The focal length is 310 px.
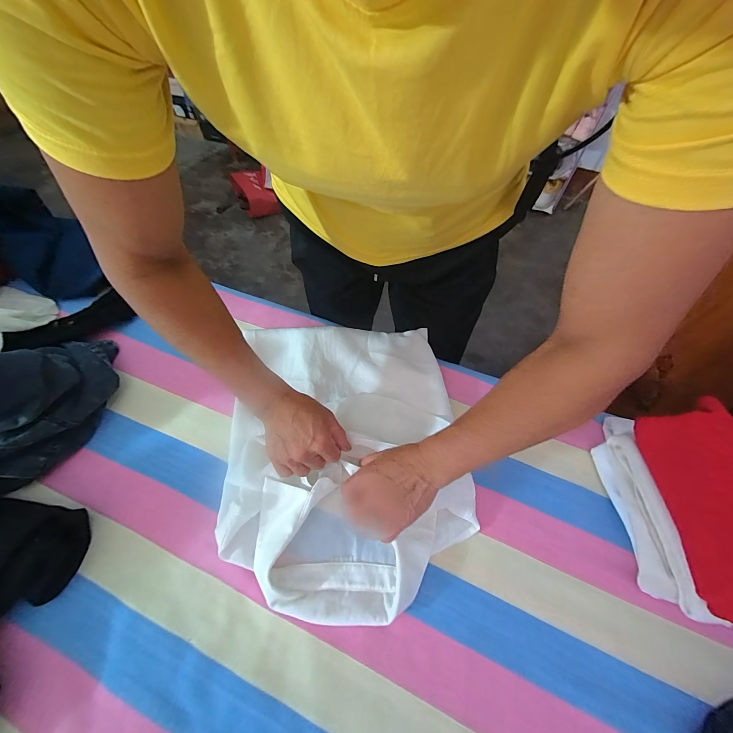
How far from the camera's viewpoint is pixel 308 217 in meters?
0.420

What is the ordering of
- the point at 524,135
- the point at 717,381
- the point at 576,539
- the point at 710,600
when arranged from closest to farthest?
the point at 524,135, the point at 710,600, the point at 576,539, the point at 717,381

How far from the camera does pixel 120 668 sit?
0.984ft

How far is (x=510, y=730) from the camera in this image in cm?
29.4

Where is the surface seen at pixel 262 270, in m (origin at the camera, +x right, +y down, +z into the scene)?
(-0.461, -0.425, 1.365)

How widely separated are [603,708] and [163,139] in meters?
0.609

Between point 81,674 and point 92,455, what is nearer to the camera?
point 81,674

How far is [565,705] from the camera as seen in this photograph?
302 mm

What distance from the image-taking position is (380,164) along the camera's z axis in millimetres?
197

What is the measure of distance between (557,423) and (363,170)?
24.5cm

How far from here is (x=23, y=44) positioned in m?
0.143

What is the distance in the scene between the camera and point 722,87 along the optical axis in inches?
4.93

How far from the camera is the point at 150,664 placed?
0.996ft

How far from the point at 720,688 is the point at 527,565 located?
0.187m

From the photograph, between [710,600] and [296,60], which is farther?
[710,600]

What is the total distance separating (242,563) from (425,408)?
29.5 cm

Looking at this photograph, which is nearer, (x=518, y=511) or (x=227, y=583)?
(x=227, y=583)

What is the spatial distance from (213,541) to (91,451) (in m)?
0.213

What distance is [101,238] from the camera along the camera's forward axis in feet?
0.843

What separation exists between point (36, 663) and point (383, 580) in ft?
1.128

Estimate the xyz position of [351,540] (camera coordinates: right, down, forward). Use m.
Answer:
(-0.018, 0.208, 0.367)

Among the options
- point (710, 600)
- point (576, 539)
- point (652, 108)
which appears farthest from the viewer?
point (576, 539)

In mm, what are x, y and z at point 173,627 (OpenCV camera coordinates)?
(-203, 275, 324)
